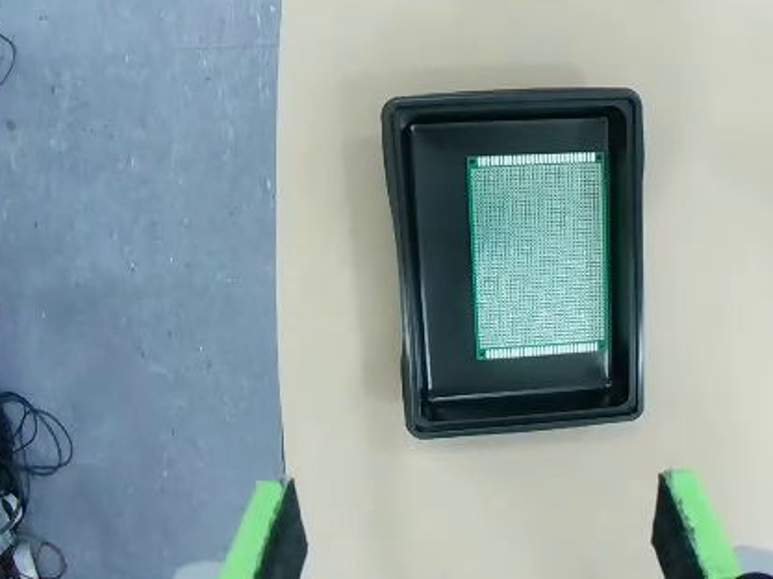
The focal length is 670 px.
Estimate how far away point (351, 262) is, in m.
0.383
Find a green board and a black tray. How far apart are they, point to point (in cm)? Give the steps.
Green board: at (538, 206), depth ~ 38.1 cm
Black tray: at (460, 392), depth ~ 40.0 cm
Gap across the image ~ 11.9 cm
Depth gap = 40.0 - 38.1 = 1.9 cm
Straight-line distance = sqrt(gap across the image**2 + depth gap**2) = sqrt(11.9**2 + 1.9**2) = 12.1 cm
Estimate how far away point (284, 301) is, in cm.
38.3
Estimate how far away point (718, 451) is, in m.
0.426
